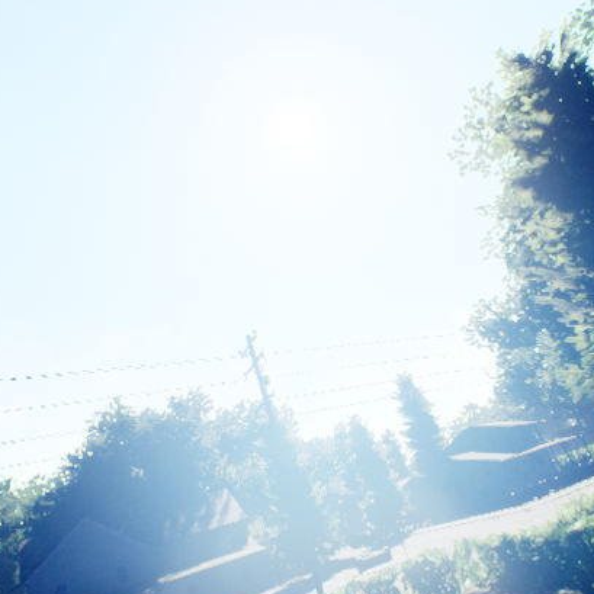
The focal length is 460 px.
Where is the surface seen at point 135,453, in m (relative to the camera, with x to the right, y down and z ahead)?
(-21.88, 21.72, 61.72)

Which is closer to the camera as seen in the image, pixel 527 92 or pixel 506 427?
pixel 527 92

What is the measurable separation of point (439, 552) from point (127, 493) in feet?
162

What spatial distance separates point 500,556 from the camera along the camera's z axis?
46.3 feet

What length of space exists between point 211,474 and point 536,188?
56722 mm

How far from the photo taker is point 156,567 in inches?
1674

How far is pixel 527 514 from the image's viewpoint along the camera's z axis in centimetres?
3179

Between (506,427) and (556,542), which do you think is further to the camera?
(506,427)

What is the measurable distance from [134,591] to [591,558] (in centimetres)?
3998

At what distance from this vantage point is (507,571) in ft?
45.7

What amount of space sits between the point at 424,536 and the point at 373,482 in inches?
628

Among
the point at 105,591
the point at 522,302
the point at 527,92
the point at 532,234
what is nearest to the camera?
the point at 527,92

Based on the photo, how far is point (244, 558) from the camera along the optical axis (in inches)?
1627

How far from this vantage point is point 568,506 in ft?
64.5

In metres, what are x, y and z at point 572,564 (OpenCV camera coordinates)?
(7.77, 7.54, 11.85)

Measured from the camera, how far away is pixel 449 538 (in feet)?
110

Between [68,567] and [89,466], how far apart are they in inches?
986

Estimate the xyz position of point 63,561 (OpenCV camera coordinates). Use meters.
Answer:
(-21.28, 24.24, 40.21)

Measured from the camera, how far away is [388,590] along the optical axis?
1441cm

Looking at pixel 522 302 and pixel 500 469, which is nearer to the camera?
pixel 522 302

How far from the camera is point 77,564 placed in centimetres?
4047

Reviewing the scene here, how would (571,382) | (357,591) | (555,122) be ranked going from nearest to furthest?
(571,382) → (555,122) → (357,591)

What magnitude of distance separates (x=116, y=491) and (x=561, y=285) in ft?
205
